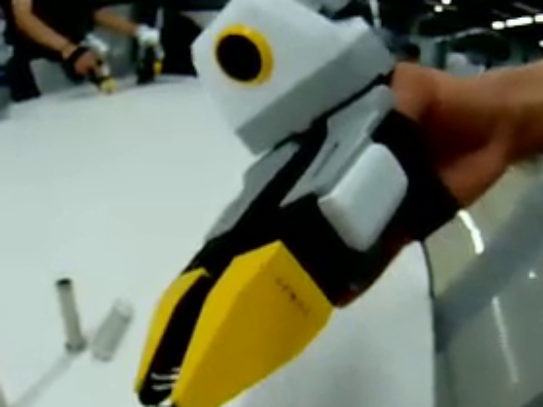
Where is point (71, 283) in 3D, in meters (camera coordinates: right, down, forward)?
(-0.126, 0.049, 0.236)

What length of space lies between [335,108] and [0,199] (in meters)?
0.489

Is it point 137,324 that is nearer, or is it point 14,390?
point 14,390

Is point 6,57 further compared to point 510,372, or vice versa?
point 6,57

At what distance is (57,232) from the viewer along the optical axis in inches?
15.94

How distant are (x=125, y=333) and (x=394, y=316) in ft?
0.750

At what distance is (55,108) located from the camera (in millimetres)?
1057

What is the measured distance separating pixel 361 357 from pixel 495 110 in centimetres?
20.0

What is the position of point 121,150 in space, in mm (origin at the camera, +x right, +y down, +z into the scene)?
(-257, -98, 688)

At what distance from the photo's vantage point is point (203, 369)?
0.093m

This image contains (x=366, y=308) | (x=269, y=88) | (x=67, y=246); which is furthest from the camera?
(x=67, y=246)

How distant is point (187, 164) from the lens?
643 mm

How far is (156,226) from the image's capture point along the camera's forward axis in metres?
0.439

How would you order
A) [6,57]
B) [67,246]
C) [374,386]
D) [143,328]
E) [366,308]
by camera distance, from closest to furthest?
1. [374,386]
2. [143,328]
3. [366,308]
4. [67,246]
5. [6,57]

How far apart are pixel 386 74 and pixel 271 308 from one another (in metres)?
0.124

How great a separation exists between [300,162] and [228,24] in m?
0.065

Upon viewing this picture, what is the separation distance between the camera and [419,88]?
18.2cm

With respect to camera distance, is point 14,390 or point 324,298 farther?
point 14,390

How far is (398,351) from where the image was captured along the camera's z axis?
0.305 meters

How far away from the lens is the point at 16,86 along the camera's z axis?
1273mm

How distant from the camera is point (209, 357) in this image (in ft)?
0.310

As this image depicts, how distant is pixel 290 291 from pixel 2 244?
0.386 metres

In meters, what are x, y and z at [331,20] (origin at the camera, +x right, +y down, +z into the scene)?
(0.029, -0.078, 0.164)
